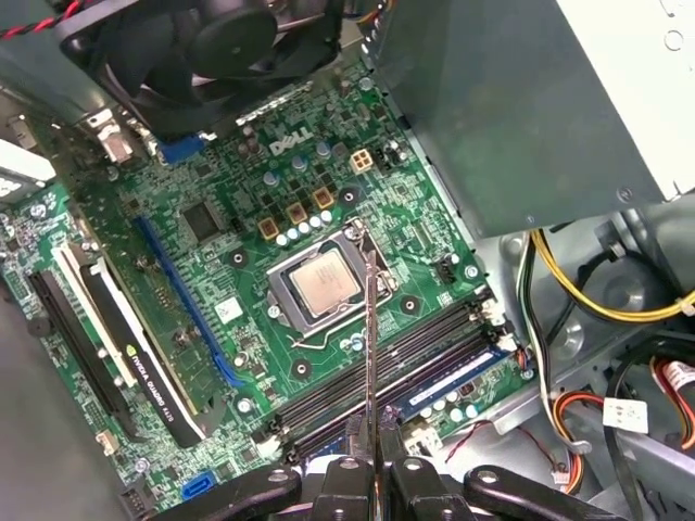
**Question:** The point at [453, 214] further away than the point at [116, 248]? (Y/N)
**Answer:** Y

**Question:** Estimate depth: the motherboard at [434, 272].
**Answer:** 26.3cm

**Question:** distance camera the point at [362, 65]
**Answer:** 26.4cm

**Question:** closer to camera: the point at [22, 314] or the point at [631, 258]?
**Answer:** The point at [22, 314]

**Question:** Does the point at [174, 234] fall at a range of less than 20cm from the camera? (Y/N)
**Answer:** N

